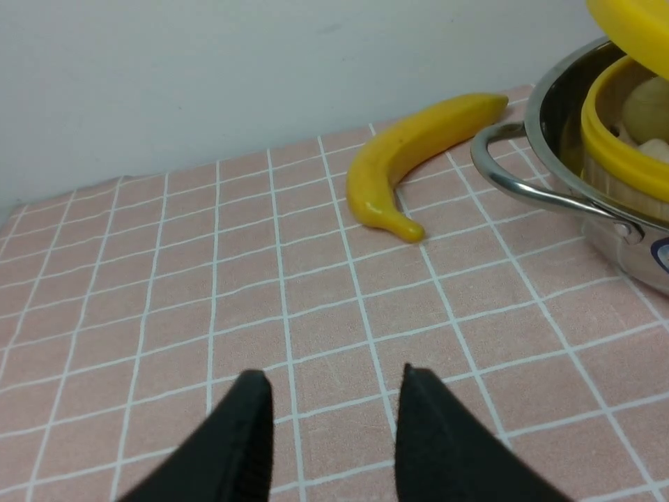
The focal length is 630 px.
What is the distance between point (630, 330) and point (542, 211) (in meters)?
0.107

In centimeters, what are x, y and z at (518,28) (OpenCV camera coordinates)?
(14.4, -17.4, 50.2)

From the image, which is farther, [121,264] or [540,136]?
[121,264]

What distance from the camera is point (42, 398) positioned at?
1.149 feet

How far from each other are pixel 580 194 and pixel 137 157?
37.5 centimetres

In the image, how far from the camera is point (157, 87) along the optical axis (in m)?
0.498

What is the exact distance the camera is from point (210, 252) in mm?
430

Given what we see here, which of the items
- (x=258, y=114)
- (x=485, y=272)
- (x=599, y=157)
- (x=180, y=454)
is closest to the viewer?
(x=180, y=454)

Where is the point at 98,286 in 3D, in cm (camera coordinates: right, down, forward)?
(-16.1, 2.4, 42.6)

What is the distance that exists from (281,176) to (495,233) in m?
0.183

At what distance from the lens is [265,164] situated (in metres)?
0.513

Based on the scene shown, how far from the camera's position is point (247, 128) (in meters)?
0.527

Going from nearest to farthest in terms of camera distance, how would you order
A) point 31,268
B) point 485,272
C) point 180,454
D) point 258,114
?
point 180,454 → point 485,272 → point 31,268 → point 258,114

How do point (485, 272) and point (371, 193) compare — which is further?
point (371, 193)

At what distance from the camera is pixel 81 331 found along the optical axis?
0.391m

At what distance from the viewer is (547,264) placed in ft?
1.160

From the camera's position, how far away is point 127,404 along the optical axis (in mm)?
334

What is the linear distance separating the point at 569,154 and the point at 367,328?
14.5cm

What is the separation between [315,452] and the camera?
287mm

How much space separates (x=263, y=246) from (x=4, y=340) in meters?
0.176

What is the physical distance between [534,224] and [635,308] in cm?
8.5

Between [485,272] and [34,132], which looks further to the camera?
[34,132]

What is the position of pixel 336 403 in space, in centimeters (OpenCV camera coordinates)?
(0.1, 7.4, 30.6)
